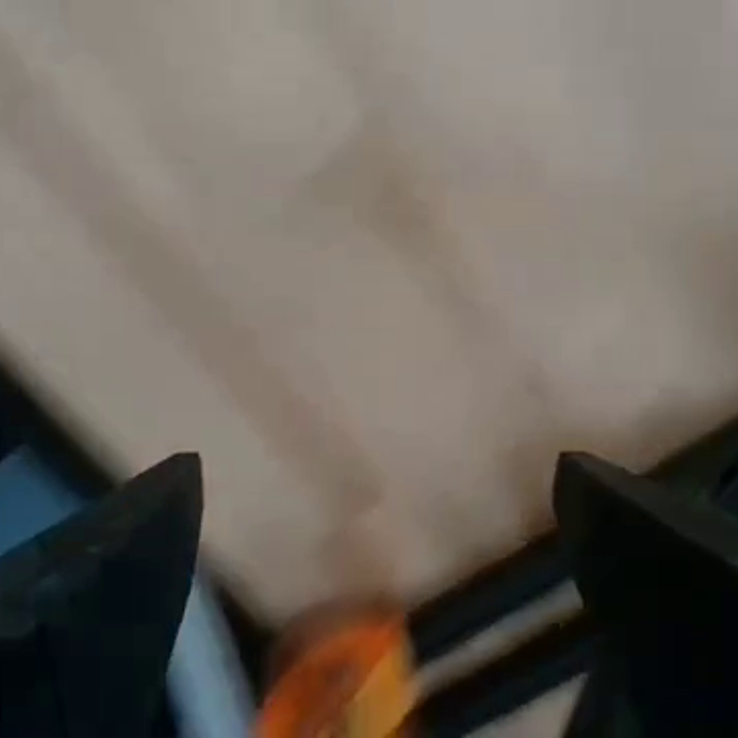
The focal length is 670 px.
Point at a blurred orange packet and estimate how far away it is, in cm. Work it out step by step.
Pixel: (331, 677)
Opposite edges: (271, 668), (415, 668)
Size in the image = 415 - 271 = 144 px
True size ≈ 7.3 cm
Depth = focal length · true size / size in the image = 670 · 7.3 / 144 = 34.0 cm
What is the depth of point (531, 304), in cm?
28.9
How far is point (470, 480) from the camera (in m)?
0.32
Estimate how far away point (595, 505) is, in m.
0.10
